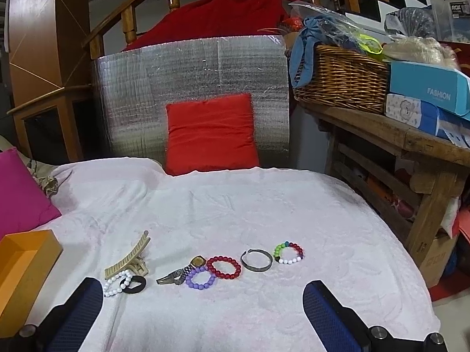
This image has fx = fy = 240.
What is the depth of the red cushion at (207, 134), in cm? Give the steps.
Physical size ≈ 39.9 cm
Edges: (167, 138), (254, 130)
Size in the image = sqrt((254 - 167)^2 + (138 - 130)^2) = 87 px
Distance from the camera = focal length * physical size / size in the image = 240 * 39.9 / 87 = 110.1 cm
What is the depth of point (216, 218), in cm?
60.1
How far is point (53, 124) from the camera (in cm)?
101.6
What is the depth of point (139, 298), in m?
0.395
